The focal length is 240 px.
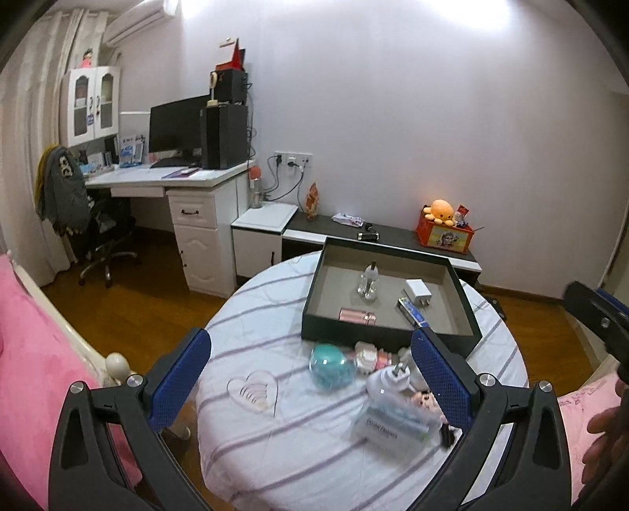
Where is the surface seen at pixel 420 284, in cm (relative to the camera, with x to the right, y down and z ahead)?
(22.1, 5.1, 44.1)

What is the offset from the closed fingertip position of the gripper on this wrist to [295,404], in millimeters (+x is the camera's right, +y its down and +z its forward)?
(-15, 141, 125)

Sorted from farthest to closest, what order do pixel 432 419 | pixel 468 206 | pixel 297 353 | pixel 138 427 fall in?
1. pixel 468 206
2. pixel 297 353
3. pixel 432 419
4. pixel 138 427

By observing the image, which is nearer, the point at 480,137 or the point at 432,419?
the point at 432,419

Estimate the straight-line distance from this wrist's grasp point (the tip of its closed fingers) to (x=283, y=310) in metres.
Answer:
0.270

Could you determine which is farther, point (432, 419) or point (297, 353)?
point (297, 353)

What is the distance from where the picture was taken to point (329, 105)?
48.03 inches

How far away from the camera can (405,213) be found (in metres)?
1.467

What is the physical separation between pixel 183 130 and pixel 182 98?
1.122 feet

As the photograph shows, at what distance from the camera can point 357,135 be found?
1285mm

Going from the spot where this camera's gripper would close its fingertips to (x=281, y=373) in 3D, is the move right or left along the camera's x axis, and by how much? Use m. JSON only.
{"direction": "left", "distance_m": 0.036}

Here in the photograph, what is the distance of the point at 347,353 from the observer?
32.8 cm

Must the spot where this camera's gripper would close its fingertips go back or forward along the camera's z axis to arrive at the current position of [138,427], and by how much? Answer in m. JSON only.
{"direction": "back", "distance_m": 0.089}

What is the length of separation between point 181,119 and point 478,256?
2297 millimetres

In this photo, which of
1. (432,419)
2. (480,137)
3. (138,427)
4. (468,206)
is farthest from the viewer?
(468,206)

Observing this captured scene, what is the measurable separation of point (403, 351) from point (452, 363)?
26.5cm

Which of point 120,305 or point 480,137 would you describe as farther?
point 120,305

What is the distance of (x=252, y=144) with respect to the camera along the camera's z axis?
1.423m

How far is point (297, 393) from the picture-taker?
268mm

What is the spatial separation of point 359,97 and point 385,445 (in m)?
1.509

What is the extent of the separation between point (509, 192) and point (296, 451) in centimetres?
185.5

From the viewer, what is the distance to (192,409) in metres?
0.780

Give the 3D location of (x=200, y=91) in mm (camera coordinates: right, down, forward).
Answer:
(-755, -1164, 1266)

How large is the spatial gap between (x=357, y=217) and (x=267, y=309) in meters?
1.239

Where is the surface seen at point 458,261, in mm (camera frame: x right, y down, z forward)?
(869, 13, 1212)

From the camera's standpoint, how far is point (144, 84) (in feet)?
4.097

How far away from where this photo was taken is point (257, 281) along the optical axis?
458 millimetres
